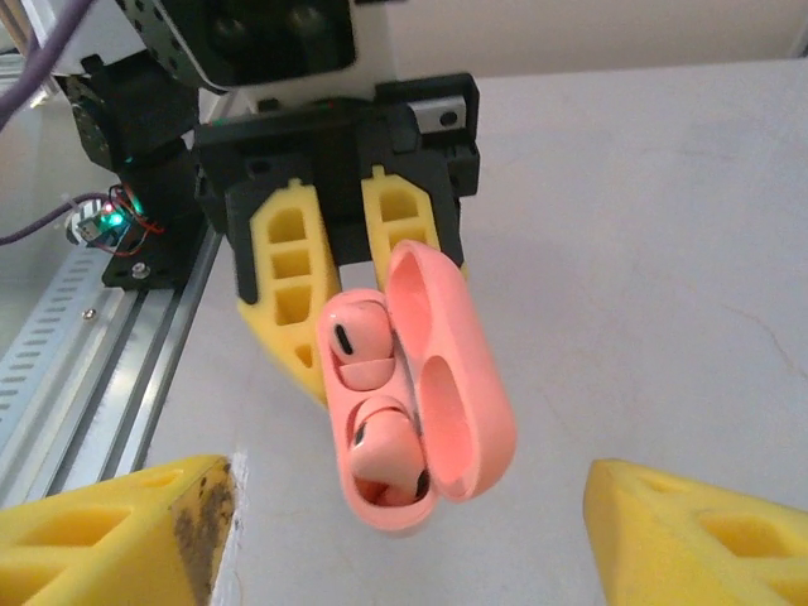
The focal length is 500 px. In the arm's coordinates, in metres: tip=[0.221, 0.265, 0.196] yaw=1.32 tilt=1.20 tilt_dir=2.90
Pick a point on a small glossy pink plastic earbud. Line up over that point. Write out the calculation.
Small glossy pink plastic earbud: pixel (385, 455)
Spot straight below the gripper: (410, 504)
Offset right in the image: about -0.005 m
Offset up in the image: about 0.006 m
Image right, in the arm's axes = (cos(yaw), sin(yaw)) = (cos(1.32), sin(1.32)) = (0.248, 0.969)
Image up, in the arm's axes = (-sin(yaw), cos(yaw)) = (-0.969, 0.248)
Move = offset right * image right + offset up * image up = -0.005 * (0.248, 0.969) + 0.006 * (-0.969, 0.248) = (-0.007, -0.003) m
New position = tip + move = (0.221, 0.265) + (-0.007, -0.003) = (0.214, 0.262) m
Length of the move = sqrt((-0.007)^2 + (-0.003)^2) = 0.008 m
Lined up before the move (within 0.02 m)? 0.008 < 0.02, so yes
